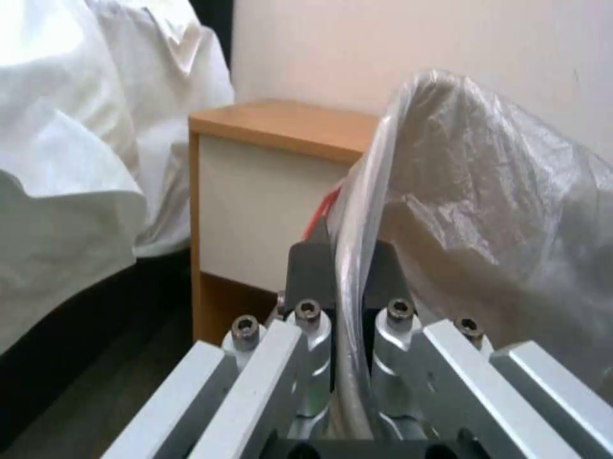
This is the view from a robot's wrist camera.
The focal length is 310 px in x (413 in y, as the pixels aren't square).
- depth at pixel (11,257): 0.234 meters.
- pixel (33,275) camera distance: 0.255 meters.
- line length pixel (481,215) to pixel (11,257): 0.322 meters.
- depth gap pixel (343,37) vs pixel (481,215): 0.472 meters.
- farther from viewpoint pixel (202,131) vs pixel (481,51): Pixel (481,51).
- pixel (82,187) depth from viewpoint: 0.186 meters.
